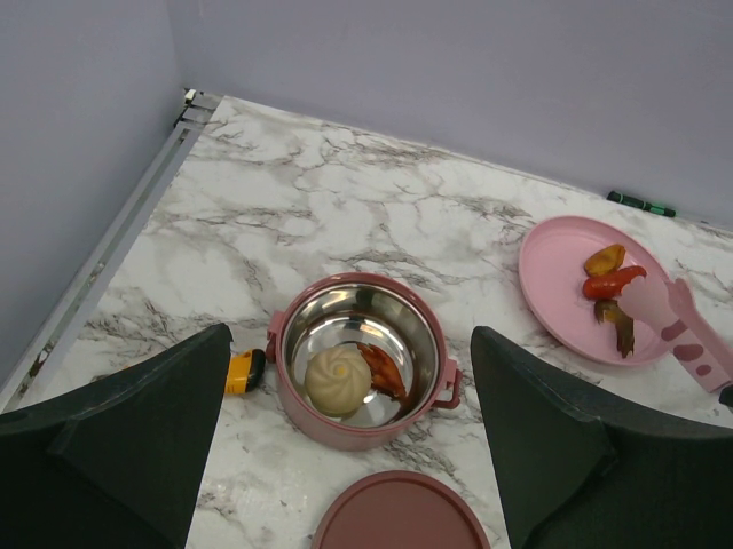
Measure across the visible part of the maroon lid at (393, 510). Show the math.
True size ≈ 11.8 cm
Edge pixels: (328, 510), (470, 510)
Size in the image = 470 - 328 = 142 px
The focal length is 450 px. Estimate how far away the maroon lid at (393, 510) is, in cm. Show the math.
Distance from the camera = focal length × true size / size in the image = 450 × 11.8 / 142 = 37.4 cm
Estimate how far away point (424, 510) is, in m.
0.372
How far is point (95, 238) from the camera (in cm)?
48.4
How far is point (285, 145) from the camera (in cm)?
57.7
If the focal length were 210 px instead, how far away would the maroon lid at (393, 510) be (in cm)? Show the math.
Distance from the camera = focal length × true size / size in the image = 210 × 11.8 / 142 = 17.5 cm
